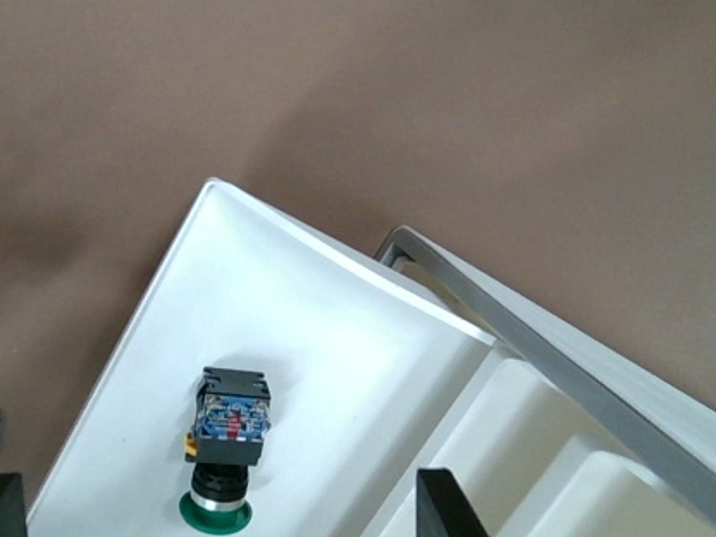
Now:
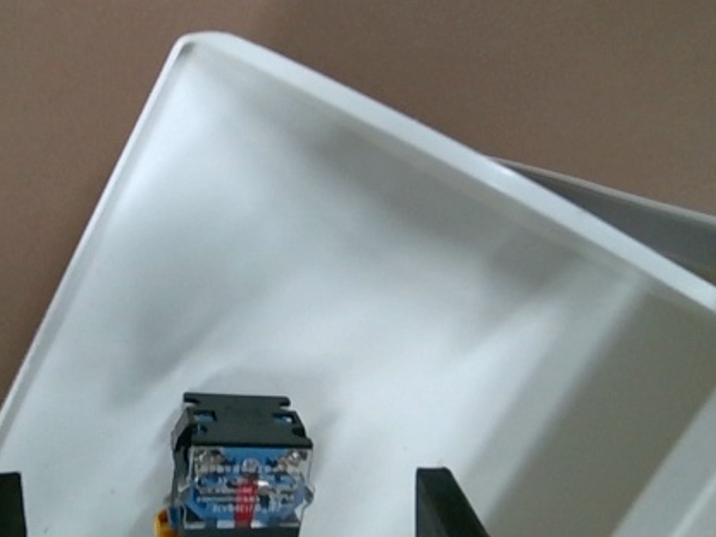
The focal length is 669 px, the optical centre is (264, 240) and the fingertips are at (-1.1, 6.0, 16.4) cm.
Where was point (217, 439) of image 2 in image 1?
[220, 391]
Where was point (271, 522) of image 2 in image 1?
[247, 438]
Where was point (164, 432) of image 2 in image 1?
[191, 389]
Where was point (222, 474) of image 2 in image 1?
[221, 410]
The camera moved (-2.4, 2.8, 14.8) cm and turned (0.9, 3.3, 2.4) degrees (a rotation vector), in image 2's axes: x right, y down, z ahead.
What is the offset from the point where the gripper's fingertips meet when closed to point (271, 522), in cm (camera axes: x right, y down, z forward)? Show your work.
In image 1: (247, 438)
Lens distortion: small
Corrected for the turn = (247, 438) rotated by (-0.9, -3.3, -2.4) degrees = (217, 451)
Shift in y = 451 − 522 = -71 px
Pixels from centre = 451 − 240 = 211 px
Depth = (focal length × move down − pixels from centre × move ahead) / shift = (669 × 2.8 − 211 × 14.8) / (-71) = (1873.2 − 3122.8) / (-71) = -1249.6 / (-71) = 17.6 cm
Right of the camera = (x − centre x) × depth / focal length = (271 − 264) × 17.6 / 669 = 0.2 cm
Down from the camera = (y − centre y) × depth / focal length = (522 − 240) × 17.6 / 669 = 7.4 cm
From the fingertips = (right, down, depth) − fingertips = (0.2, 7.4, 17.6) − (-1.1, 6.0, 16.4) = (1.3, 1.4, 1.2) cm
Between the fingers? maybe
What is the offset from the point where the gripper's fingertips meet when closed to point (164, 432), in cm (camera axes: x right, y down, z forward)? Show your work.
In image 1: (191, 389)
Lens distortion: small
Corrected for the turn = (191, 389) rotated by (-0.9, -3.3, -2.4) degrees = (158, 405)
Shift in y = 405 − 432 = -27 px
Pixels from centre = 405 − 240 = 165 px
Depth = (focal length × move down − pixels from centre × move ahead) / shift = (669 × 2.8 − 165 × 14.8) / (-27) = (1873.2 − 2442) / (-27) = -568.8 / (-27) = 21.1 cm
Right of the camera = (x − centre x) × depth / focal length = (164 − 264) × 21.1 / 669 = -3.2 cm
Down from the camera = (y − centre y) × depth / focal length = (432 − 240) × 21.1 / 669 = 6.1 cm
From the fingertips = (right, down, depth) − fingertips = (-3.2, 6.1, 21.1) − (-1.1, 6.0, 16.4) = (-2.1, 0.1, 4.7) cm
Between the fingers? no
